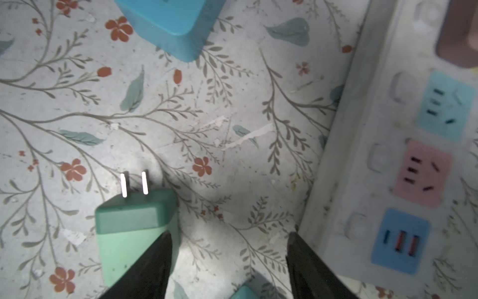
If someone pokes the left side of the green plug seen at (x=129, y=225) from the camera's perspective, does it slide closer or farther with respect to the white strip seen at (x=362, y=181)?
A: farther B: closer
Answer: B
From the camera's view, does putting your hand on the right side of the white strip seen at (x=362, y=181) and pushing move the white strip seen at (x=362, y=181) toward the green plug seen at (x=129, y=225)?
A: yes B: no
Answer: A
